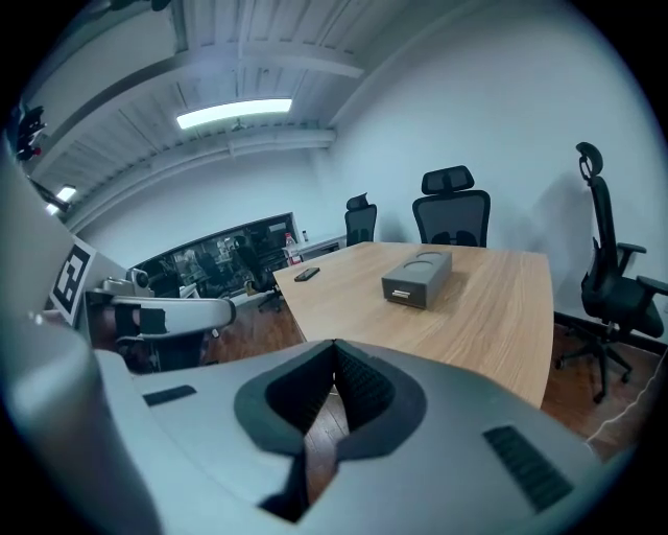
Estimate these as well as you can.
The depth at point 422,142 is one hundred eighteen centimetres.
The z-distance from the camera to point 400,318 is thirty-two centimetres.
As the crow flies, point 384,265 to point 400,318 is thirty-seven centimetres.
Along the camera's viewing axis, point 340,120 is one hundred ninety-eight centimetres out.
From the lens, point 384,265 is about sixty-six centimetres away.
The distance separating point 295,225 and point 340,120 is roughly one hundred ninety-seven centimetres.
In this image, the depth of point 225,241 is roughly two hundred fifty centimetres.
From the lens, point 315,241 is about two hundred thirty-three centimetres away.
